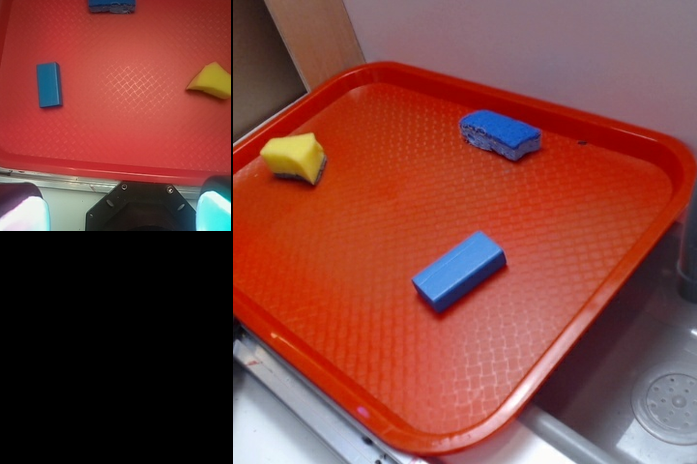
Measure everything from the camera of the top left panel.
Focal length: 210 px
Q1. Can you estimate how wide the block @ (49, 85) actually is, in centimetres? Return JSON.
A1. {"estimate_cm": 3.1}

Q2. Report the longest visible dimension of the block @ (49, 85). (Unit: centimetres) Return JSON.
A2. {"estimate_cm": 6.3}

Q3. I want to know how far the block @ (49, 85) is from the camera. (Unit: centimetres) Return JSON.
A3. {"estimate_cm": 28.3}

